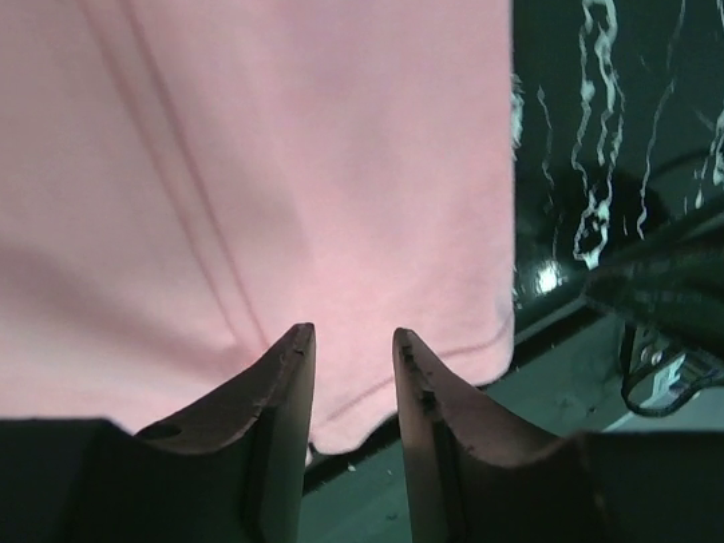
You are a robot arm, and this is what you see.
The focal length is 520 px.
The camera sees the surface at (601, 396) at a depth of 36 cm.
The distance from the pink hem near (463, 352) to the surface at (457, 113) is 11 cm.
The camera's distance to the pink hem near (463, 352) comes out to 25 cm.
